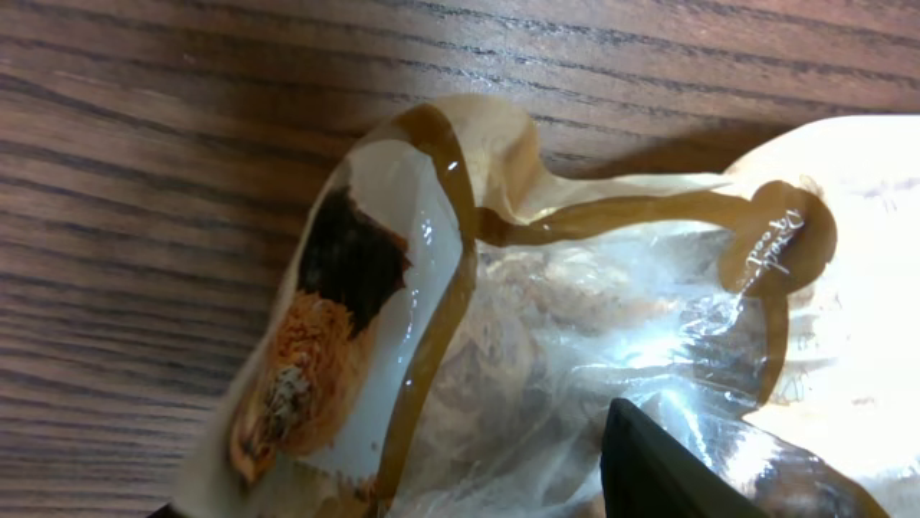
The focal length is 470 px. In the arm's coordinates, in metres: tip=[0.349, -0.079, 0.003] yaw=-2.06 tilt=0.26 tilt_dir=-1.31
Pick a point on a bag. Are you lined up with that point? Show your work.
Bag: at (475, 331)
Going straight down, the gripper lands at: (454, 416)
Error right in the picture ≈ 0.004 m
Error up in the picture ≈ 0.017 m
Picture right, in the arm's axes = (cos(yaw), sin(yaw)) = (cos(-2.06), sin(-2.06)) = (-0.470, -0.883)
Picture up, in the arm's axes = (-sin(yaw), cos(yaw)) = (0.883, -0.470)
Move = error right · picture right + error up · picture up = 0.004 · (-0.470, -0.883) + 0.017 · (0.883, -0.470) = (0.013, -0.012) m
New position = tip + move = (0.349, -0.079) + (0.013, -0.012) = (0.362, -0.091) m
Length of the move = √(0.013² + (-0.012)²) = 0.018 m
Lined up (within 0.02 m)? 0.018 < 0.02, so yes
